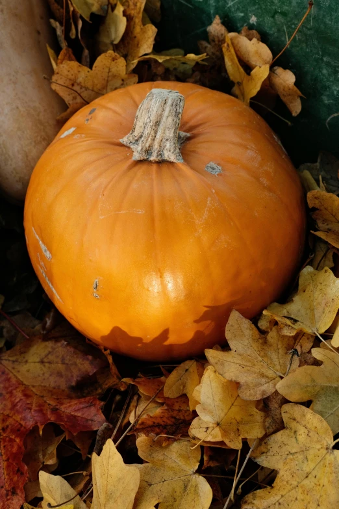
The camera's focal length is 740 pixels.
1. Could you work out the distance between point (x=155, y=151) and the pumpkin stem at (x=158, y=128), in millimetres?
20 millimetres
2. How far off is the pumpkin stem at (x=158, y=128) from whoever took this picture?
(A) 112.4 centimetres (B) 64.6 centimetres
(B)
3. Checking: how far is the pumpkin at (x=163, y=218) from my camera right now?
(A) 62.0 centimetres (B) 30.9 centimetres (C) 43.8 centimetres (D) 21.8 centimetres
(A)
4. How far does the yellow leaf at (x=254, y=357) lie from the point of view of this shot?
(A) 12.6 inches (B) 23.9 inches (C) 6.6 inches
(B)
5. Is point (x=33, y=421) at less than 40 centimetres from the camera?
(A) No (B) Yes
(A)
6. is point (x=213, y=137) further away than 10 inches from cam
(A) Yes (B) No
(A)
